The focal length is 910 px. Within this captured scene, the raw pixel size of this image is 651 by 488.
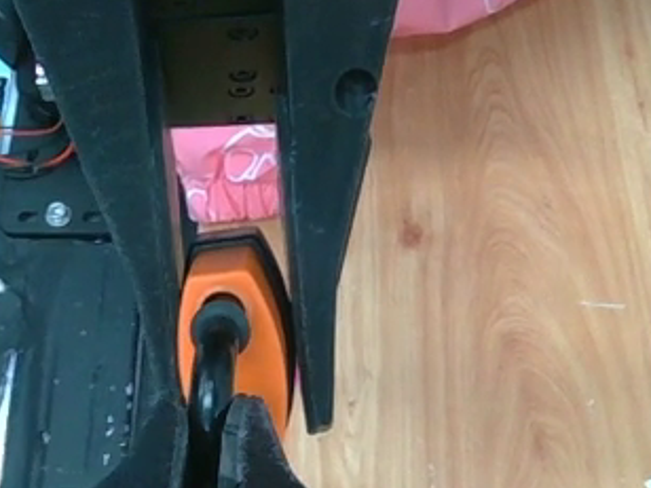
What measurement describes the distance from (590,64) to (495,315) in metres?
0.174

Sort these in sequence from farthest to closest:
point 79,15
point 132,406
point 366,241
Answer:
point 366,241 > point 132,406 > point 79,15

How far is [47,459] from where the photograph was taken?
1.425 feet

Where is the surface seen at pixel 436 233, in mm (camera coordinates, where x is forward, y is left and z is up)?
(498, -59, 5)

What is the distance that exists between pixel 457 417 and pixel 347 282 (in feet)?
0.296

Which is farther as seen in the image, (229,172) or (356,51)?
(229,172)

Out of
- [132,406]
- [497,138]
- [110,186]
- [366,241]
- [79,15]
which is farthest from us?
[497,138]

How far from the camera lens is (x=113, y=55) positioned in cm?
15.8

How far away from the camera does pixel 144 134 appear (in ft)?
0.555

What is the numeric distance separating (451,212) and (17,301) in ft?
0.779

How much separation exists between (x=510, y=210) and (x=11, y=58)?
27.1 cm

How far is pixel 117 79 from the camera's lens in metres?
0.162

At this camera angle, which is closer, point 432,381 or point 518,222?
point 432,381

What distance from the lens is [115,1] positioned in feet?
0.492

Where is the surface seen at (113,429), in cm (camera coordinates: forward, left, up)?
(44.3, 10.7, -9.3)

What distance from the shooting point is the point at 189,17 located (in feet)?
0.608

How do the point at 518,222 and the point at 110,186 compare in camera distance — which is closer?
the point at 110,186

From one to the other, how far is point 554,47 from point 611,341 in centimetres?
18.6

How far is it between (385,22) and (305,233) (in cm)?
4.4

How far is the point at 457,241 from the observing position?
49.5 centimetres

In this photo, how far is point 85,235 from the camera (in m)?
0.487

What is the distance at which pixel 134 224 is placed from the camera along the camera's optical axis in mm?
178

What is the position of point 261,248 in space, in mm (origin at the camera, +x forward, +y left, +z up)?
(186, 14, -1)
